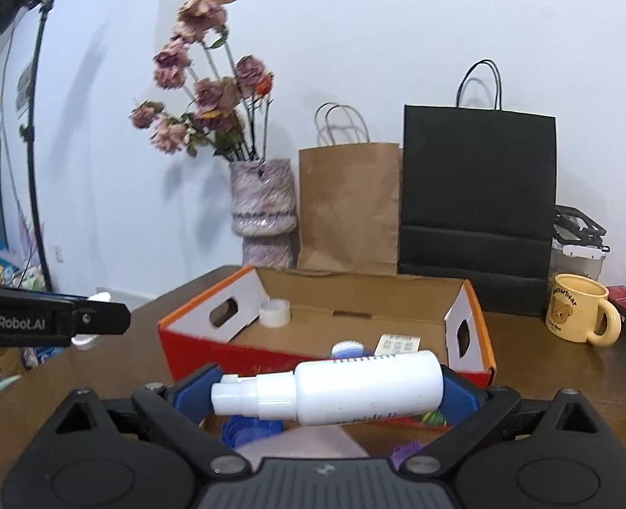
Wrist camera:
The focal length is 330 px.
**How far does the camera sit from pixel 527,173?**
The distance between the lens and pixel 527,173 is 0.421 meters.

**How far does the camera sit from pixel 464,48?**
The distance between the lens and pixel 464,48 is 0.495 meters.

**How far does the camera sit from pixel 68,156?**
The distance between the lens and pixel 68,156 is 1.082 meters.

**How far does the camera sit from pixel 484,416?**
The distance between the lens and pixel 484,416 is 0.067 meters.

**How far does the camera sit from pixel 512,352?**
The distance between the lens and pixel 512,352 is 0.364 meters.

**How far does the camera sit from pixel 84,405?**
The distance between the lens and pixel 84,405 is 0.067 meters.

